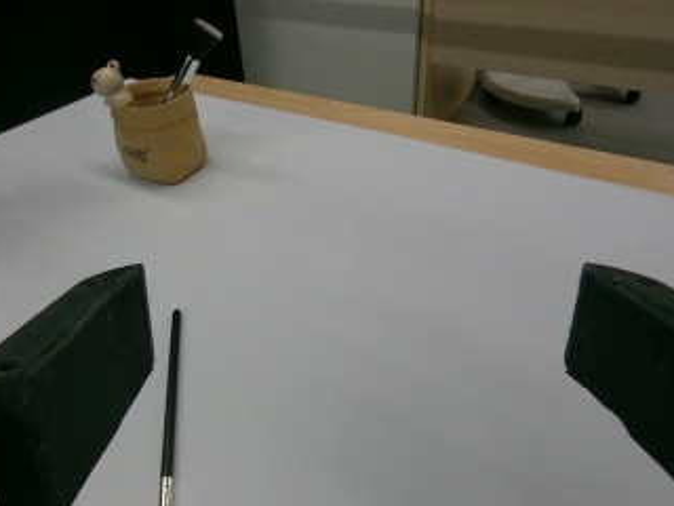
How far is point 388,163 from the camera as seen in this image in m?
0.440

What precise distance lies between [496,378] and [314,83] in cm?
162.7

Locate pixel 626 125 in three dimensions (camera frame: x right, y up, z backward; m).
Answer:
(1.094, 0.483, -1.771)

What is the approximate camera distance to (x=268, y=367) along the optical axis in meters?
0.266

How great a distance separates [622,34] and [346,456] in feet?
4.561

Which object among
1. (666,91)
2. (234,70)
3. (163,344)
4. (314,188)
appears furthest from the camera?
(234,70)

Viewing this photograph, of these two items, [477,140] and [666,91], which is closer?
[477,140]

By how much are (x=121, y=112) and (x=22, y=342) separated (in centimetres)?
38.1

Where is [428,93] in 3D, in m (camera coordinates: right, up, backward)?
(0.312, 0.543, -1.576)

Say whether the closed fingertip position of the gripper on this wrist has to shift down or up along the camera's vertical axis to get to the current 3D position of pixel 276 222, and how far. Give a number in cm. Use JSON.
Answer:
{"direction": "up", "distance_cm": 3.2}

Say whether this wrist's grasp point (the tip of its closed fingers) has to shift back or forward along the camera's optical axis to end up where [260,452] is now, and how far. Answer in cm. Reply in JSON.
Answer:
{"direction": "forward", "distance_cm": 11.4}

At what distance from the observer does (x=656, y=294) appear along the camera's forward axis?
8.0cm

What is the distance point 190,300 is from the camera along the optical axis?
310 mm

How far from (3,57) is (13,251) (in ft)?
3.398

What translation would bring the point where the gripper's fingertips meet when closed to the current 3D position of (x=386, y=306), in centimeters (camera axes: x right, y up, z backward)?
(2.8, -2.8, -18.6)

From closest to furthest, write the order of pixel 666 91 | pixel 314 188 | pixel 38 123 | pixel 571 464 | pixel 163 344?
1. pixel 571 464
2. pixel 163 344
3. pixel 314 188
4. pixel 38 123
5. pixel 666 91

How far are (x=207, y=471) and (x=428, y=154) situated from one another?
34.2 centimetres

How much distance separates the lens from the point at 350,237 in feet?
1.167

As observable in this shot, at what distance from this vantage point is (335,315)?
295 millimetres

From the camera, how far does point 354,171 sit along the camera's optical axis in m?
0.431

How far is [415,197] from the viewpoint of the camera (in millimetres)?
394

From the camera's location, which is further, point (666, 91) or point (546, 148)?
point (666, 91)

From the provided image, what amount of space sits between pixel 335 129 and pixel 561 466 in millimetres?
385

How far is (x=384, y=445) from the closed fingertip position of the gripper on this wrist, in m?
0.147

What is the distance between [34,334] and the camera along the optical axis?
6.4cm

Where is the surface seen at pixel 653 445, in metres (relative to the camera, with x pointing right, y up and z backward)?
(0.052, -0.032, -0.077)

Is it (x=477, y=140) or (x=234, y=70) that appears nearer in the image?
(x=477, y=140)
